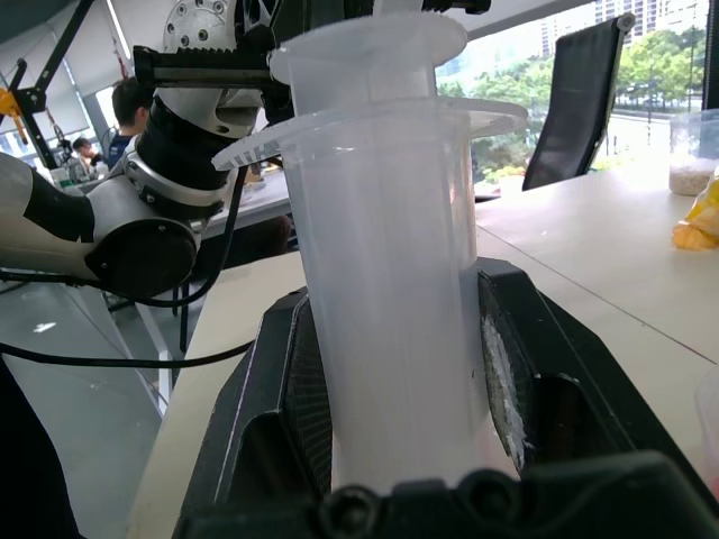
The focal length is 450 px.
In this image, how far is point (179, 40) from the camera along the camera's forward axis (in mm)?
229

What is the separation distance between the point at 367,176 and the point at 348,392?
3.9 centimetres

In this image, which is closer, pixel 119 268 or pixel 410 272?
pixel 410 272

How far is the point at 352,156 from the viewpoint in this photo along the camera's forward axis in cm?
7.2

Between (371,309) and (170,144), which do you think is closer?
(371,309)

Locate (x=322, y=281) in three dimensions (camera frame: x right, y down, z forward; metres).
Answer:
(-0.005, 0.002, 0.080)

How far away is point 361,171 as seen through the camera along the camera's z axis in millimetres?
72

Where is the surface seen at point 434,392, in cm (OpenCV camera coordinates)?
(1.5, 2.2, 8.1)

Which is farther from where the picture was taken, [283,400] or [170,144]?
[170,144]

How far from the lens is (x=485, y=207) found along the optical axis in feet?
2.364

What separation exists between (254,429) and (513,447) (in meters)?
0.041

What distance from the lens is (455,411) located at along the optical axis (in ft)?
0.273

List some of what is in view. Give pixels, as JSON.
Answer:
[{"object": "clear barrel", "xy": [393, 304]}]

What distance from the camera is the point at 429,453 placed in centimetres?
8.3

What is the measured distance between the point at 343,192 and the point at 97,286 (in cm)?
27.7

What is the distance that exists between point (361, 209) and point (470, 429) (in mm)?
48

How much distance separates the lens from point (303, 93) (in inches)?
3.11

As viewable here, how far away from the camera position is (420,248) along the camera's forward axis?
0.246 feet
